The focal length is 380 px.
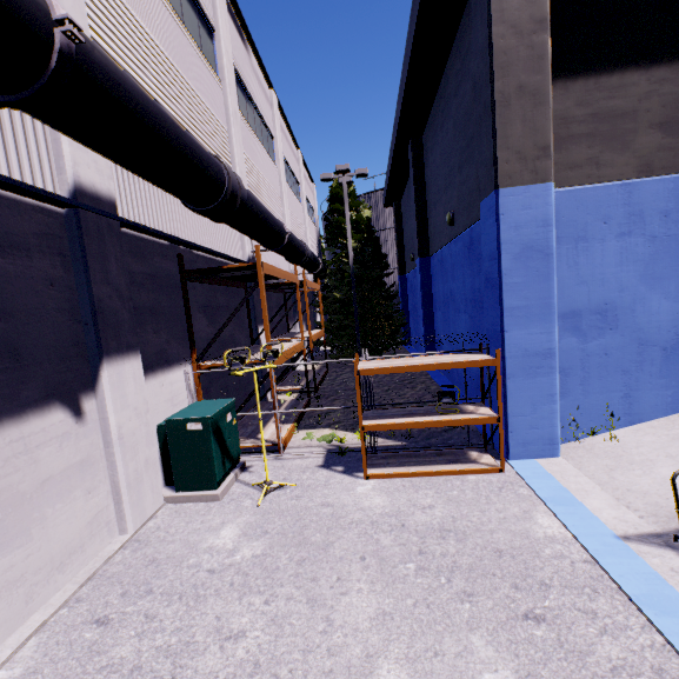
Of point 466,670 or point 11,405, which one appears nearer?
point 466,670

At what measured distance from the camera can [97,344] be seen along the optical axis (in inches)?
216

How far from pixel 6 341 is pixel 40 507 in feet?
6.74

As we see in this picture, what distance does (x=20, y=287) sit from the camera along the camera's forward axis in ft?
14.9

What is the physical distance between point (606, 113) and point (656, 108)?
83 cm

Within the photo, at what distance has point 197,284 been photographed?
9.42m

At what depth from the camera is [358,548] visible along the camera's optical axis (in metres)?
5.03

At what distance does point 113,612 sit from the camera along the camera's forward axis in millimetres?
4223

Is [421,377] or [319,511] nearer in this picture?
[319,511]

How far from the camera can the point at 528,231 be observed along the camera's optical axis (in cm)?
687

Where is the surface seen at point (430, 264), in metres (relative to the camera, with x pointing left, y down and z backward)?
(-3.96, -3.26, -16.77)

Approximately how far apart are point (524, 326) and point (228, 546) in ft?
20.3

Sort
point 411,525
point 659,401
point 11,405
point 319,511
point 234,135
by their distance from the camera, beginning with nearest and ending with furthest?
point 11,405 → point 411,525 → point 319,511 → point 659,401 → point 234,135

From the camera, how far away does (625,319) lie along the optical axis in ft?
24.2

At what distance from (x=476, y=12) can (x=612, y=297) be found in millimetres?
5857

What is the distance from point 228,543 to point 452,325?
408 inches

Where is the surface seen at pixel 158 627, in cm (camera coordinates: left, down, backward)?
(199, 316, -396)

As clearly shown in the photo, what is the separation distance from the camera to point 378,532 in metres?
5.36

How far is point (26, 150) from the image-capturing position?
4.84 meters

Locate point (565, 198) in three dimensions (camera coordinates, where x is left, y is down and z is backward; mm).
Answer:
(-4216, -2619, -7254)

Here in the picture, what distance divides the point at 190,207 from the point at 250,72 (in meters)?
12.6

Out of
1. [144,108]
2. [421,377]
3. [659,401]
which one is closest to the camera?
[144,108]

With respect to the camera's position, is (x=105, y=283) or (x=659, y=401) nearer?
(x=105, y=283)
